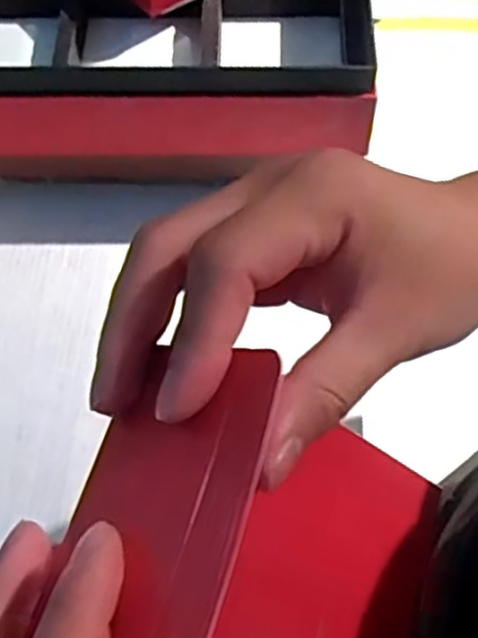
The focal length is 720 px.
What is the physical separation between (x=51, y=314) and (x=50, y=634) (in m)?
0.43

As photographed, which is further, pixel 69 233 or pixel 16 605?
pixel 69 233

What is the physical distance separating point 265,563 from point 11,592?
0.08 meters

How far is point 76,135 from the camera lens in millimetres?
545

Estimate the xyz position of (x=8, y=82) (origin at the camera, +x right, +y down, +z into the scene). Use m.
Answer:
(-0.153, -0.159, 0.479)

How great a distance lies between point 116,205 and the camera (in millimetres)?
606

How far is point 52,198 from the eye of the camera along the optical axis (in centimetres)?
61.0

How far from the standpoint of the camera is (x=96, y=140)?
547 millimetres

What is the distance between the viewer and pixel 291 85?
478mm

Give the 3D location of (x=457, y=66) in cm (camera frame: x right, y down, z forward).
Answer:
(61.5, -70.9, 194.8)

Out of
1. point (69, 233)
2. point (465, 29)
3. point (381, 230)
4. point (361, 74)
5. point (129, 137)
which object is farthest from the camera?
point (465, 29)

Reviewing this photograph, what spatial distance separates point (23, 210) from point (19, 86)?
5.76 inches

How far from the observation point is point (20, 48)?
571 millimetres

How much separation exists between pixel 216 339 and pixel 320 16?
0.47 metres

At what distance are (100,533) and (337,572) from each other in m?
0.09

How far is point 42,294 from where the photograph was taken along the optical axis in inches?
22.69

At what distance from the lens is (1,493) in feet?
1.67

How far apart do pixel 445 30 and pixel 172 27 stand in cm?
153.0

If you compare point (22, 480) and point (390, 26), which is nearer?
point (22, 480)

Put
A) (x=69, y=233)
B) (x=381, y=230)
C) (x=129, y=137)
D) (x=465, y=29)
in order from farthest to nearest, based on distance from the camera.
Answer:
(x=465, y=29) > (x=69, y=233) > (x=129, y=137) > (x=381, y=230)

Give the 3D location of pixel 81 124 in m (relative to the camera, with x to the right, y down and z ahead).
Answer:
(-0.118, -0.147, 0.538)

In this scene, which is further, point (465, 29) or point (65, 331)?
point (465, 29)

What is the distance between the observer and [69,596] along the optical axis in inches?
6.58
